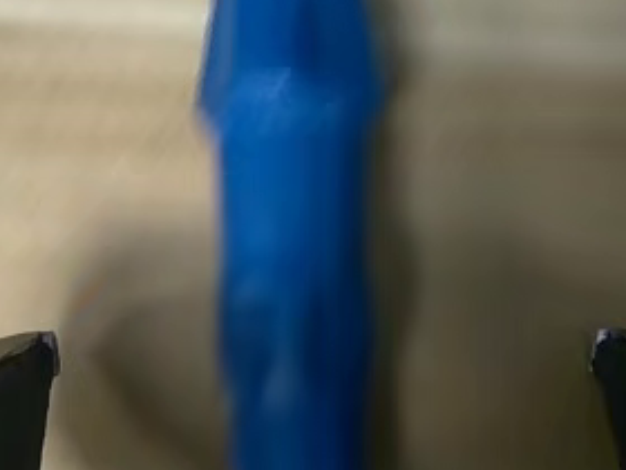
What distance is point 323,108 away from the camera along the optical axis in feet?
0.33

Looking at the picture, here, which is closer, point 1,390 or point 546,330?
point 1,390

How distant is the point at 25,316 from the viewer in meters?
0.11

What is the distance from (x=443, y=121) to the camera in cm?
11.8

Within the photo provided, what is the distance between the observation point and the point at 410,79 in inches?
4.70

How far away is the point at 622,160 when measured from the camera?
0.378 ft

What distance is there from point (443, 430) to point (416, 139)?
0.04 meters

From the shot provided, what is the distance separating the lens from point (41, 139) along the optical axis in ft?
0.40

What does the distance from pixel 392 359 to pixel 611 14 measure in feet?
0.18

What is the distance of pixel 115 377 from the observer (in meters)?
0.11

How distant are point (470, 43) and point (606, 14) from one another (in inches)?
0.72

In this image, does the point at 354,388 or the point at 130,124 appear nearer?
the point at 354,388

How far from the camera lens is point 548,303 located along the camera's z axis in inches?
4.37

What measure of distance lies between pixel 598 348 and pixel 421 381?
0.02 metres

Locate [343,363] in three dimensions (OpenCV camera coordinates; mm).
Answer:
(3, 14, 97)

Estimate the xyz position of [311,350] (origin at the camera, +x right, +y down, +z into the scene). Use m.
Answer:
(0.000, 0.013, 0.096)
